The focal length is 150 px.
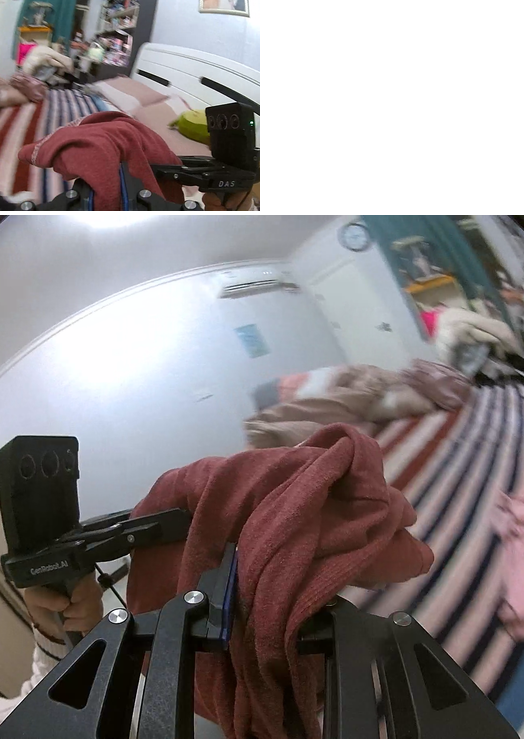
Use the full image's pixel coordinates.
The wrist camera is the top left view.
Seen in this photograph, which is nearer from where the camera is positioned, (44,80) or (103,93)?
(103,93)

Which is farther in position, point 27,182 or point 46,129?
point 46,129

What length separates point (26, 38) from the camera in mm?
2037

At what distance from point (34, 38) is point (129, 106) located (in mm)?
2349

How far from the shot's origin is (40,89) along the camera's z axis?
957 mm

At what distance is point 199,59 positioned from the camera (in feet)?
3.378

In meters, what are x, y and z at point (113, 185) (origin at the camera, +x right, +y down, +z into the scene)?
(-0.010, 0.052, 0.087)

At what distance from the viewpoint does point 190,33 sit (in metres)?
1.228

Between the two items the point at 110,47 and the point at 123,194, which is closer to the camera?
the point at 123,194

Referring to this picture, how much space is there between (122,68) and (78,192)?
5.581 ft

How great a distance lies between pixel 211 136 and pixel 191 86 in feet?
3.143

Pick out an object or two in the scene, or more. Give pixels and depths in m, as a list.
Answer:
- dark red knit garment (104, 147): 0.104 m
- green plush toy (191, 126): 0.724 m
- white headboard (217, 77): 0.896 m

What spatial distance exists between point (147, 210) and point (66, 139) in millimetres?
78

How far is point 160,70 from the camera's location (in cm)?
138.7

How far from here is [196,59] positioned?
105.2 centimetres

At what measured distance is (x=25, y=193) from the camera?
0.284m

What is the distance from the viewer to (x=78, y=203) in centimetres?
6.8

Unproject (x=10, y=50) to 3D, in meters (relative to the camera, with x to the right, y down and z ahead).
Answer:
(-2.220, -1.207, 2.045)
